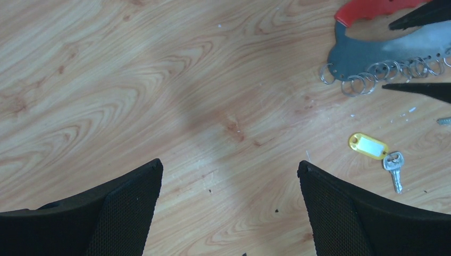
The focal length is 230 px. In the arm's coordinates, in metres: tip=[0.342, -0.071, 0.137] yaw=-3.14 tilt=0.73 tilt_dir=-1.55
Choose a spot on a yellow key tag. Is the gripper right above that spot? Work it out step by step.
Yellow key tag: pixel (364, 144)
Going straight down, the gripper lands at: (231, 131)
Gap right in the image ≈ 0.158 m
Gap up in the image ≈ -0.011 m
Image right, in the arm's axes = (cos(yaw), sin(yaw)) = (cos(-3.14), sin(-3.14)) = (-1.000, -0.002)
Image up, in the arm's axes = (-sin(yaw), cos(yaw)) = (0.002, -1.000)
Move = gap right × image right + gap up × image up = 0.158 × (-1.000, -0.002) + (-0.011) × (0.002, -1.000) = (-0.158, 0.011) m
New position = tip + move = (0.342, -0.071) + (-0.158, 0.011) = (0.184, -0.060) m
Length of the move = √((-0.158)² + 0.011²) = 0.158 m
Lined up (within 0.02 m)? 0.158 ≥ 0.02, so no
